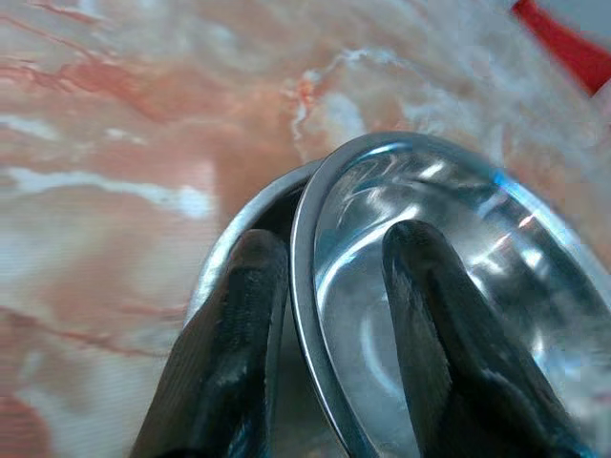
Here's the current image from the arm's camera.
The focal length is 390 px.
1. For the spot at pixel (393, 212) and the spot at pixel (226, 298), which is farther from the camera?
Looks like the spot at pixel (393, 212).
2. Camera distance of the spot at pixel (82, 349)?
It's 4.6 in away.
3. distance camera the spot at pixel (73, 51)
Estimated at 7.4 in.
4. From the camera, how far is the spot at pixel (186, 185)?
6.6 in from the camera.
5. How far off is the spot at pixel (253, 292) from whoever took this picture?
Roughly 2.7 in.
6. Guess how far the spot at pixel (474, 15) is from the lens.
About 18.6 in from the camera.
